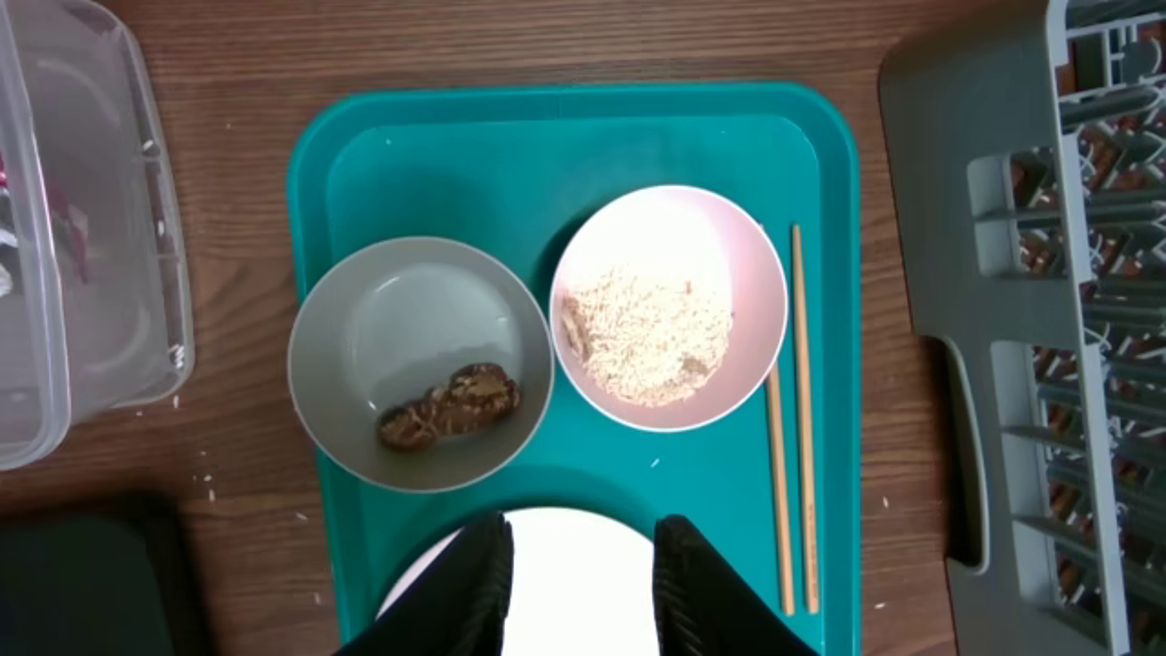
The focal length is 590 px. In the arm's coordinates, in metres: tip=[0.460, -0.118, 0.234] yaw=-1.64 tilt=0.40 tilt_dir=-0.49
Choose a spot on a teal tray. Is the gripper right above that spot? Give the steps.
Teal tray: at (483, 166)
Where the gripper would land: (509, 356)
Offset right in the picture ≈ -0.013 m
Offset up in the picture ≈ 0.100 m
Picture right, in the arm's axes = (cos(yaw), sin(yaw)) = (cos(-1.64), sin(-1.64)) = (-0.069, -0.998)
Picture up, in the arm's axes = (-sin(yaw), cos(yaw)) = (0.998, -0.069)
Move = offset right × picture right + offset up × picture up = -0.013 × (-0.069, -0.998) + 0.100 × (0.998, -0.069) = (0.101, 0.006) m
New position = tip + move = (0.460, -0.118) + (0.101, 0.006) = (0.561, -0.112) m
Length of the move = √(0.101² + 0.006²) = 0.101 m
Lined up (within 0.02 m)? 0.101 ≥ 0.02, so no
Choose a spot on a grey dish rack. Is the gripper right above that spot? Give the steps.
Grey dish rack: at (1022, 93)
Where the gripper would land: (509, 356)
Offset right in the picture ≈ 0.226 m
Offset up in the picture ≈ 0.126 m
Picture right, in the arm's axes = (cos(yaw), sin(yaw)) = (cos(-1.64), sin(-1.64)) = (-0.069, -0.998)
Picture up, in the arm's axes = (-sin(yaw), cos(yaw)) = (0.998, -0.069)
Move = offset right × picture right + offset up × picture up = 0.226 × (-0.069, -0.998) + 0.126 × (0.998, -0.069) = (0.110, -0.234) m
New position = tip + move = (0.460, -0.118) + (0.110, -0.234) = (0.570, -0.352) m
Length of the move = √(0.110² + (-0.234)²) = 0.259 m
Lined up (within 0.02 m)? 0.259 ≥ 0.02, so no
